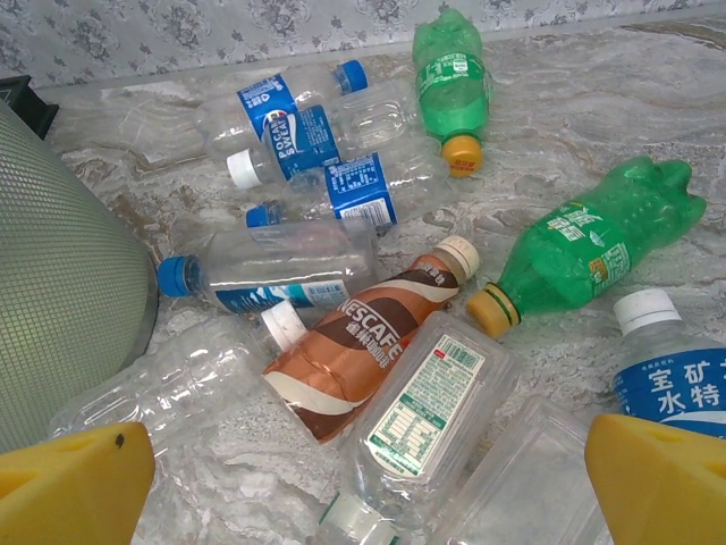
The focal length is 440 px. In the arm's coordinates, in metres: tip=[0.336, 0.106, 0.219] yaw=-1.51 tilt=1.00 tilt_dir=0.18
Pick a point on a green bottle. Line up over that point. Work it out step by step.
Green bottle: pixel (588, 243)
Spot straight below the gripper: (422, 498)
Gap right in the picture ≈ 0.109 m
Gap up in the picture ≈ 0.132 m
Picture right, in the arm's axes = (cos(yaw), sin(yaw)) = (cos(-1.51), sin(-1.51)) = (0.061, -0.998)
Picture up, in the arm's axes = (-sin(yaw), cos(yaw)) = (0.998, 0.061)
Move = gap right × picture right + gap up × picture up = 0.109 × (0.061, -0.998) + 0.132 × (0.998, 0.061) = (0.138, -0.101) m
Goal = tip + move = (0.336, 0.106) + (0.138, -0.101) = (0.474, 0.005) m
Distance to move = √(0.138² + (-0.101)²) = 0.171 m
Lined up to begin with (within 0.02 m)? 0.171 ≥ 0.02, so no
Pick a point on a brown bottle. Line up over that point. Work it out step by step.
Brown bottle: pixel (329, 375)
Spot straight below the gripper: (422, 498)
Gap right in the picture ≈ -0.046 m
Gap up in the picture ≈ 0.063 m
Picture right, in the arm's axes = (cos(yaw), sin(yaw)) = (cos(-1.51), sin(-1.51)) = (0.061, -0.998)
Picture up, in the arm's axes = (-sin(yaw), cos(yaw)) = (0.998, 0.061)
Move = gap right × picture right + gap up × picture up = -0.046 × (0.061, -0.998) + 0.063 × (0.998, 0.061) = (0.060, 0.050) m
Goal = tip + move = (0.336, 0.106) + (0.060, 0.050) = (0.396, 0.156) m
Distance to move = √(0.060² + 0.050²) = 0.078 m
Lined up to begin with (within 0.02 m)? 0.078 ≥ 0.02, so no
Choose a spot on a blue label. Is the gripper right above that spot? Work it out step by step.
Blue label: pixel (268, 101)
Spot straight below the gripper: (422, 498)
Gap right in the picture ≈ -0.106 m
Gap up in the picture ≈ 0.303 m
Picture right, in the arm's axes = (cos(yaw), sin(yaw)) = (cos(-1.51), sin(-1.51)) = (0.061, -0.998)
Picture up, in the arm's axes = (-sin(yaw), cos(yaw)) = (0.998, 0.061)
Move = gap right × picture right + gap up × picture up = -0.106 × (0.061, -0.998) + 0.303 × (0.998, 0.061) = (0.296, 0.124) m
Goal = tip + move = (0.336, 0.106) + (0.296, 0.124) = (0.632, 0.230) m
Distance to move = √(0.296² + 0.124²) = 0.321 m
Lined up (within 0.02 m)? 0.321 ≥ 0.02, so no
